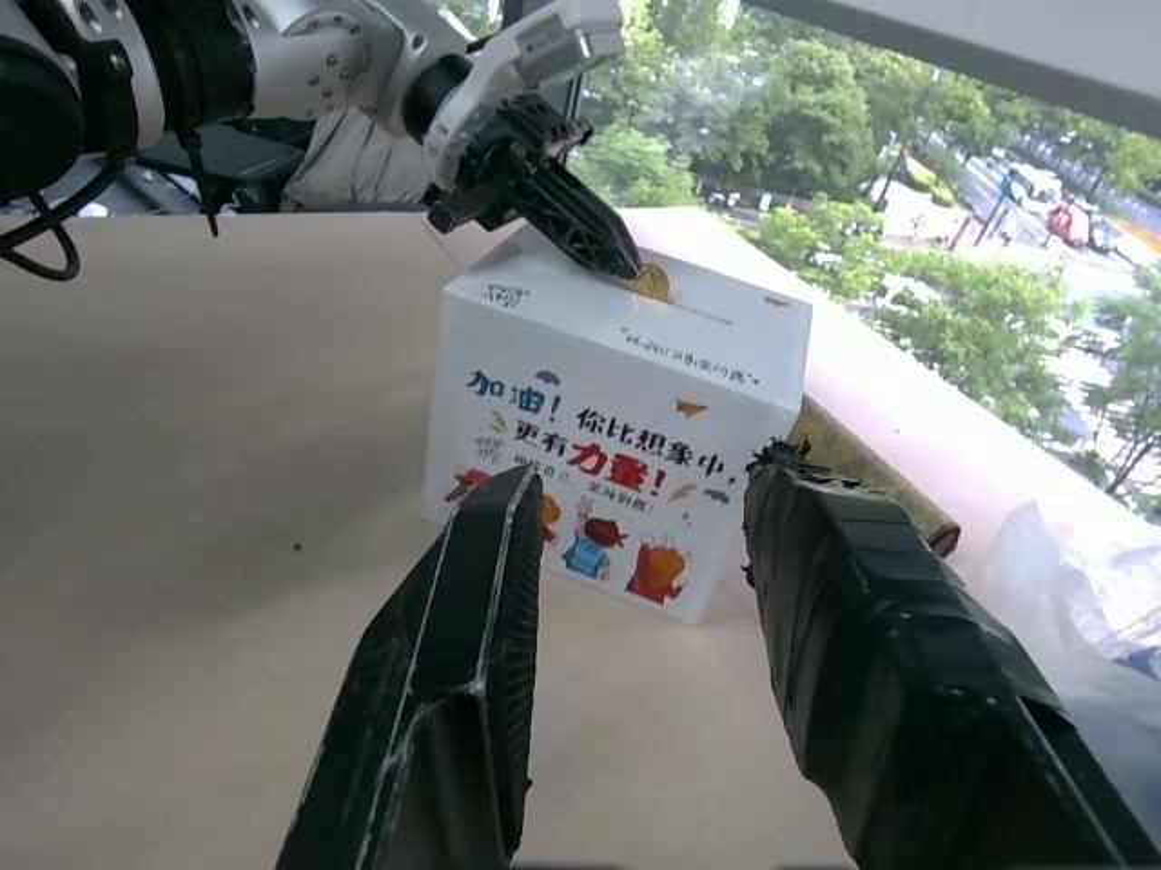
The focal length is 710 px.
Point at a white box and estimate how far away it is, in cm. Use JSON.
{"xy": [639, 399], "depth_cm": 31.3}
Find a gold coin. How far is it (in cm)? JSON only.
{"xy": [650, 285], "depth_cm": 36.0}
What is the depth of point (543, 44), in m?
0.314
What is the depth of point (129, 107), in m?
0.270
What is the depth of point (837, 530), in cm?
7.3
